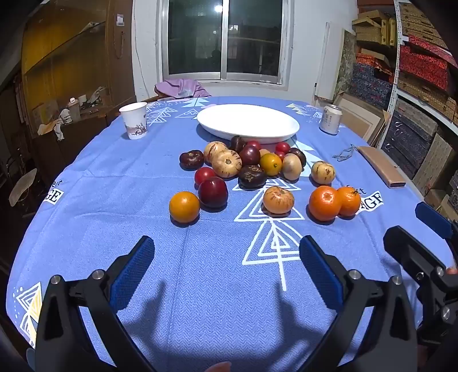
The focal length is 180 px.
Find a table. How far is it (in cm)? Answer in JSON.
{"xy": [86, 229], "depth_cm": 18.2}
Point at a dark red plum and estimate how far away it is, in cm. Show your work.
Pixel: (212, 192)
Edges: (209, 177), (217, 209)
Apparent span = √((217 - 209)² + (209 - 177)²) = 33 px
Physical span ≈ 4.2 cm
Depth = focal length · physical span / apparent span = 180 · 4.2 / 33 = 22.9 cm
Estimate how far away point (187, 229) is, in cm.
19.9
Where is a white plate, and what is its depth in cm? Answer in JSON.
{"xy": [248, 120], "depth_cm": 46.7}
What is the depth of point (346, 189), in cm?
21.1
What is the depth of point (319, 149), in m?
0.374
